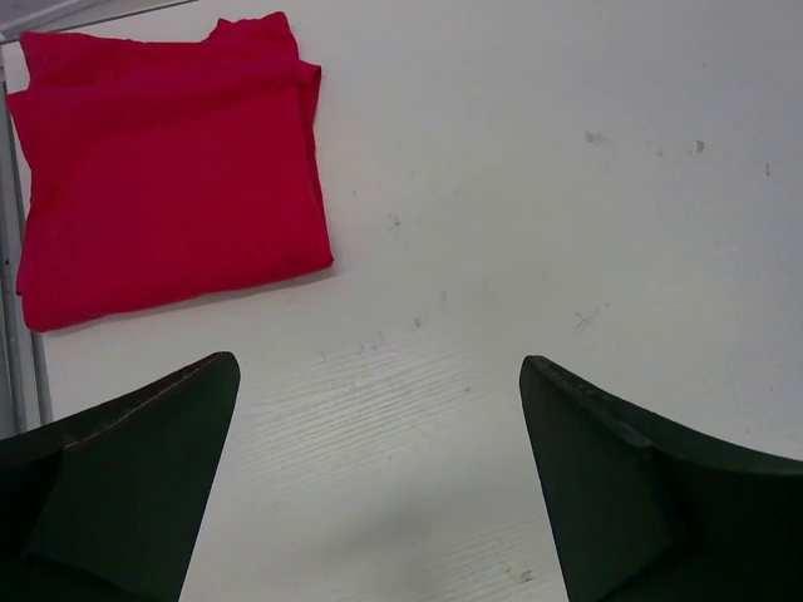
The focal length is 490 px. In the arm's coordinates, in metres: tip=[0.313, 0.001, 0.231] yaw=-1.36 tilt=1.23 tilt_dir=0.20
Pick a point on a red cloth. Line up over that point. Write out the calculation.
Red cloth: pixel (168, 151)
Going straight down, the gripper lands at: (383, 433)
Error right in the image ≈ -0.172 m
Error up in the image ≈ 0.213 m
Image right, in the arm's axes = (cos(yaw), sin(yaw)) = (cos(-1.36), sin(-1.36)) = (0.209, -0.978)
Image up, in the arm's axes = (-sin(yaw), cos(yaw)) = (0.978, 0.209)
Move = error right · image right + error up · image up = -0.172 · (0.209, -0.978) + 0.213 · (0.978, 0.209) = (0.172, 0.213) m
New position = tip + move = (0.313, 0.001) + (0.172, 0.213) = (0.485, 0.214) m
Distance to move = √(0.172² + 0.213²) = 0.274 m
Lined up before the move (within 0.02 m)? 0.274 ≥ 0.02, so no
